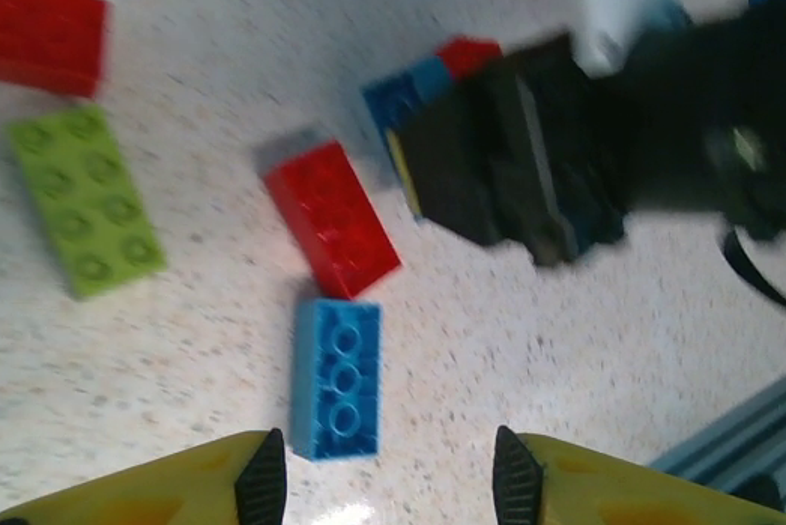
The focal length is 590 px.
Along the image's vertical axis, the green lego at 86,200 is displaced from the blue lego at 338,381 in this direction: up.
Sideways direction for the blue lego at 338,381 to reach alignment with the gripper, in image terms: right.
In the frame, the red lego at 332,217 relative to the green lego at 86,200 is on the right.
